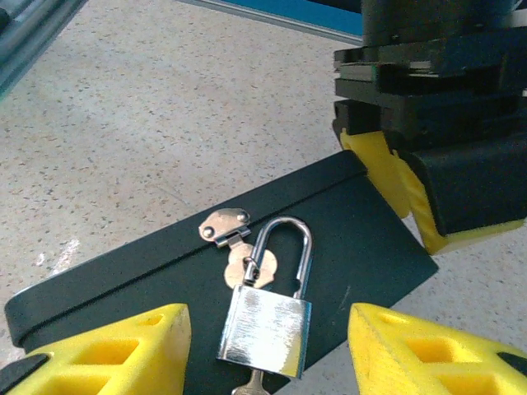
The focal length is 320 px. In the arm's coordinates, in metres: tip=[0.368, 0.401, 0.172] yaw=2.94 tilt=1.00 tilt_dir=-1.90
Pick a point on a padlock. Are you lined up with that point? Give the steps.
Padlock: pixel (265, 325)
Spot straight below the gripper: (256, 332)
Gap right in the picture: about 0.004 m
Gap up in the picture: about 0.003 m
Picture right, in the arm's axes = (cos(yaw), sin(yaw)) = (cos(2.94), sin(2.94)) = (-0.980, 0.200)
Picture up, in the arm's axes = (-sin(yaw), cos(yaw)) = (-0.200, -0.980)
Move = gap right * picture right + gap up * picture up = 0.004 * (-0.980, 0.200) + 0.003 * (-0.200, -0.980) = (-0.005, -0.002) m
Goal = tip + move = (0.368, 0.401) + (-0.005, -0.002) = (0.363, 0.399) m
Distance to move = sqrt((-0.005)^2 + (-0.002)^2) = 0.005 m
Lined up (within 0.02 m)? 0.005 < 0.02, so yes
